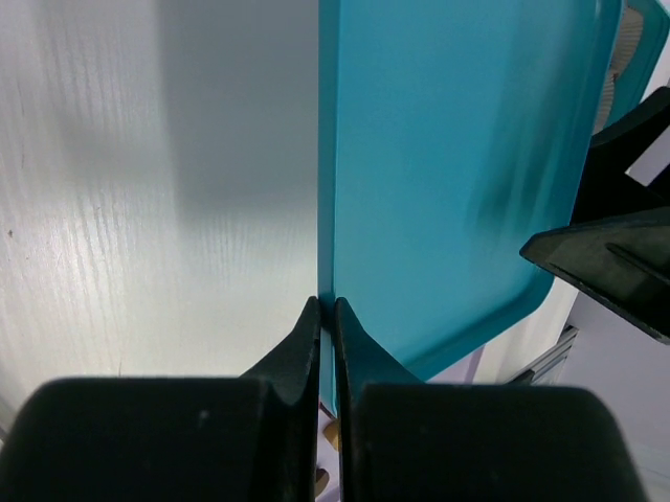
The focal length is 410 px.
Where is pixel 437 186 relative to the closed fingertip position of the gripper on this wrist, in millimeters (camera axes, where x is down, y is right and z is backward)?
(-47, 47, -28)

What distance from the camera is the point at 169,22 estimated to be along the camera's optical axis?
0.17 m

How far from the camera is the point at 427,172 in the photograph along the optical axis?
17.0cm

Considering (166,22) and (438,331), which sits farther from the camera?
(438,331)

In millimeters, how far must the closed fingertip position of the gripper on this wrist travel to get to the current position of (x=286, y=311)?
142

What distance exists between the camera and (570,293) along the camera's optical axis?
73.2cm

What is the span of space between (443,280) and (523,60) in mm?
109

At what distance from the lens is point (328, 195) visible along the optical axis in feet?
0.43

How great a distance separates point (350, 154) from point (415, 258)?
6.4 centimetres

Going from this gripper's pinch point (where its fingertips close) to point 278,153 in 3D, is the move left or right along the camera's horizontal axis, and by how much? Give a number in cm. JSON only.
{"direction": "left", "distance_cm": 2.9}

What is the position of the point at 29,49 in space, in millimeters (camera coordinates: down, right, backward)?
(-73, -110, -147)

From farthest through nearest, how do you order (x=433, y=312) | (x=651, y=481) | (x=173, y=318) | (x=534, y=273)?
(x=651, y=481), (x=534, y=273), (x=173, y=318), (x=433, y=312)

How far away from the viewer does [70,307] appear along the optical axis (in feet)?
0.62

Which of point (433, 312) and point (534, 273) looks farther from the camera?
point (534, 273)

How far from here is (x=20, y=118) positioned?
152 millimetres

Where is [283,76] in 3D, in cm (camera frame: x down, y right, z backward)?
(-9.3, -2.8, -21.4)

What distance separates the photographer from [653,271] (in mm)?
184

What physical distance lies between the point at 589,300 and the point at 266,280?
2.716 feet

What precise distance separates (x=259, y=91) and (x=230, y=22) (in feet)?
0.11

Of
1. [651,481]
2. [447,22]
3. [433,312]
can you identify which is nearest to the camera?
[447,22]

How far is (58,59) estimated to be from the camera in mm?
153

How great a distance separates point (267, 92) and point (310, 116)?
0.03 metres

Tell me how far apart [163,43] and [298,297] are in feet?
0.57

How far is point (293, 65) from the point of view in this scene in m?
0.22

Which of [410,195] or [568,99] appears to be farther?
[568,99]

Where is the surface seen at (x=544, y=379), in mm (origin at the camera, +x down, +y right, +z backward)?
(259, 429, -837)

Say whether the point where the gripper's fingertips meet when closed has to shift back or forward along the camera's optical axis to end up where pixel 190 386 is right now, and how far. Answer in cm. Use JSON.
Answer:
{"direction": "back", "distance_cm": 11.5}
